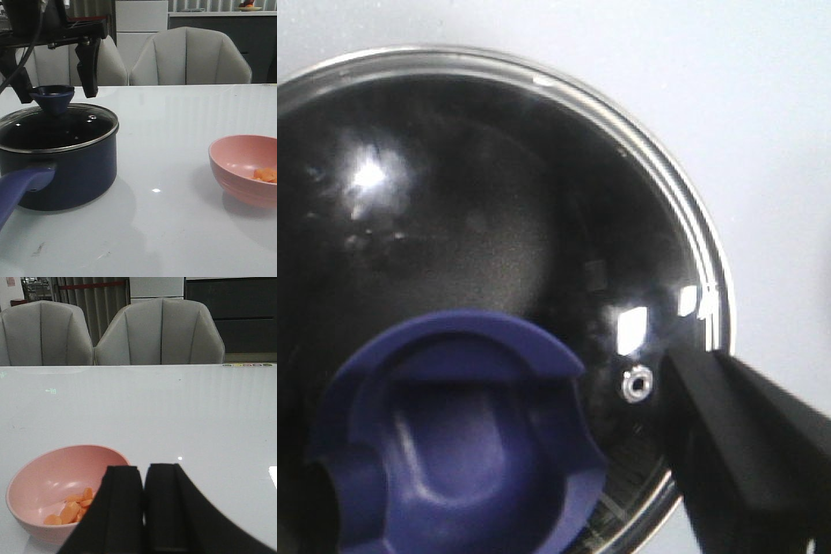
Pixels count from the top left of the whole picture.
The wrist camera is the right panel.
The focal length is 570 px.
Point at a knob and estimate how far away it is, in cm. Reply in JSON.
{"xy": [460, 446], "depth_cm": 10.9}
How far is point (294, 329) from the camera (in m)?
0.201
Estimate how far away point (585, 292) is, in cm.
20.8
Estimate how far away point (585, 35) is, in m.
0.227
